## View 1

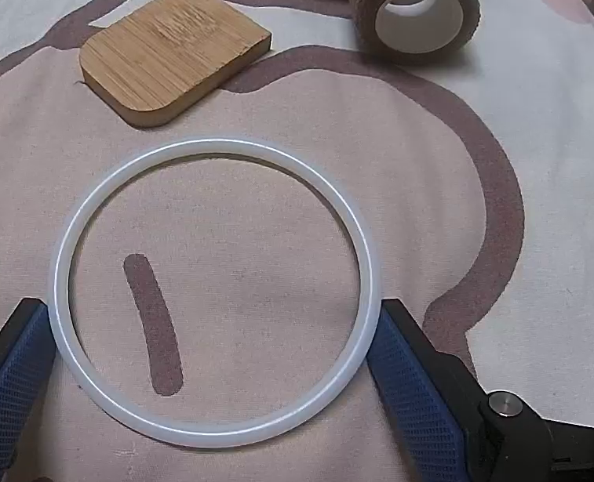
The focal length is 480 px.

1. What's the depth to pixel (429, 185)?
Relative to the camera, pixel (429, 185) sits at a depth of 5.2 in.
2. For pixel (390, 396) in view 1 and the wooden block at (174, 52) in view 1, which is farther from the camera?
Comparing how far pixel (390, 396) in view 1 and the wooden block at (174, 52) in view 1 are from the camera, the farther is the wooden block at (174, 52) in view 1.
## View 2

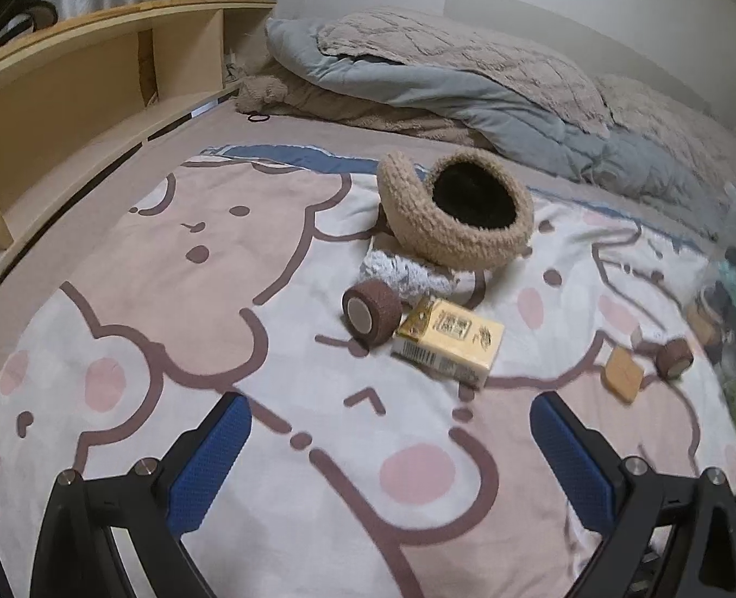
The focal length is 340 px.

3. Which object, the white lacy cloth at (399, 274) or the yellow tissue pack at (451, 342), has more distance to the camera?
Between the yellow tissue pack at (451, 342) and the white lacy cloth at (399, 274), the one that lies farther from the camera is the white lacy cloth.
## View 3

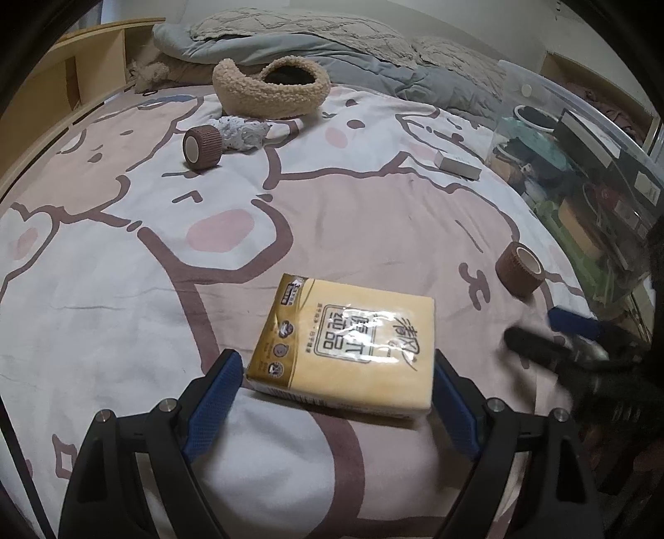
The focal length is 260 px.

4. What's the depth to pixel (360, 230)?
The photo places pixel (360, 230) at a depth of 6.9 in.
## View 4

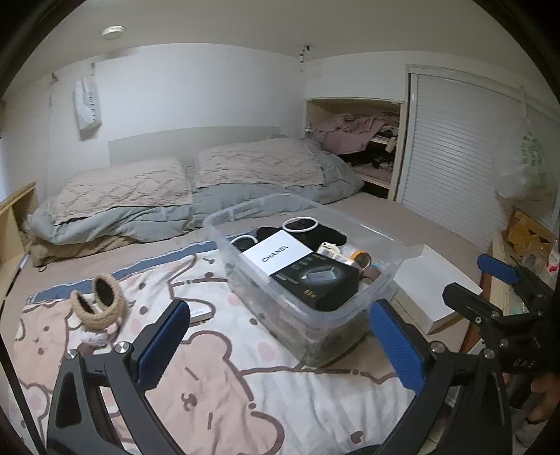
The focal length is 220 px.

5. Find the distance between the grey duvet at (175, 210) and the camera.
The grey duvet at (175, 210) has a depth from the camera of 31.1 in.
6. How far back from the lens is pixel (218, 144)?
In camera coordinates, pixel (218, 144) has a depth of 47.7 in.
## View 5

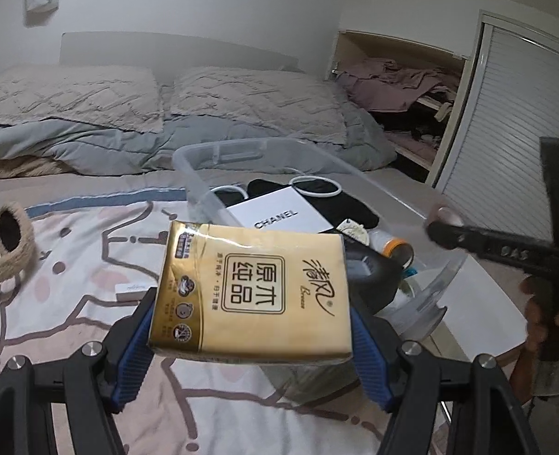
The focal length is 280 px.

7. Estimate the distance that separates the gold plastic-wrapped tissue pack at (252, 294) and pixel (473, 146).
Between the gold plastic-wrapped tissue pack at (252, 294) and pixel (473, 146), the distance is 46.6 in.
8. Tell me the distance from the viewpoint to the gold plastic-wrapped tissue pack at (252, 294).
The z-distance from the camera to the gold plastic-wrapped tissue pack at (252, 294) is 3.8 in.
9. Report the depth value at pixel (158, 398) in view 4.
The estimated depth of pixel (158, 398) in view 4 from the camera is 10.2 in.
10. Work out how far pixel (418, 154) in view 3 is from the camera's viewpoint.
The estimated depth of pixel (418, 154) in view 3 from the camera is 11.0 in.
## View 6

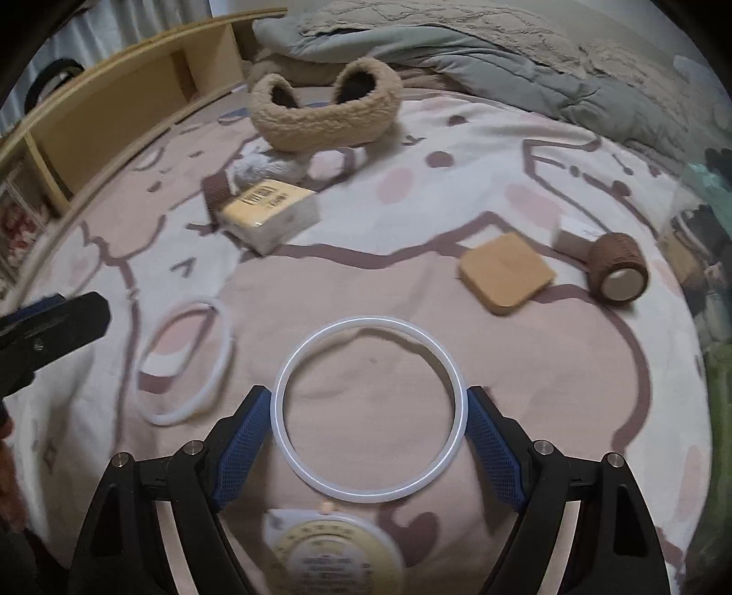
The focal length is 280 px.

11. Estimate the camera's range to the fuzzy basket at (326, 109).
From the viewpoint of this photo, the fuzzy basket at (326, 109) is 6.8 in away.
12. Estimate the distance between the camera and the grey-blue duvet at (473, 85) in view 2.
Looking through the camera, the grey-blue duvet at (473, 85) in view 2 is about 21.0 in away.
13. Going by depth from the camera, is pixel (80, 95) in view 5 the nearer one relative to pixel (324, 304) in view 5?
No.
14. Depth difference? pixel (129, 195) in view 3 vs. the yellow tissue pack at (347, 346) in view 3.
The range offset of pixel (129, 195) in view 3 beyond the yellow tissue pack at (347, 346) in view 3 is 3.1 in.
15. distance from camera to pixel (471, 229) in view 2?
From the lens, pixel (471, 229) in view 2 is about 9.9 in away.
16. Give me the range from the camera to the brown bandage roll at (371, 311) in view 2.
Along the camera's viewing axis, the brown bandage roll at (371, 311) in view 2 is 9.5 in out.
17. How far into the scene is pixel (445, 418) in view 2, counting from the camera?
Pixel (445, 418) in view 2 sits 8.4 in from the camera.
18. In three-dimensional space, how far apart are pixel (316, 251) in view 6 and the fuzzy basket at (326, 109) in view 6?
In the real scene, pixel (316, 251) in view 6 and the fuzzy basket at (326, 109) in view 6 are separated by 4.6 in, point to point.
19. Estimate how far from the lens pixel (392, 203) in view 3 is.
In camera coordinates, pixel (392, 203) in view 3 has a depth of 7.9 in.
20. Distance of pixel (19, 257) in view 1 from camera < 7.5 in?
Yes.
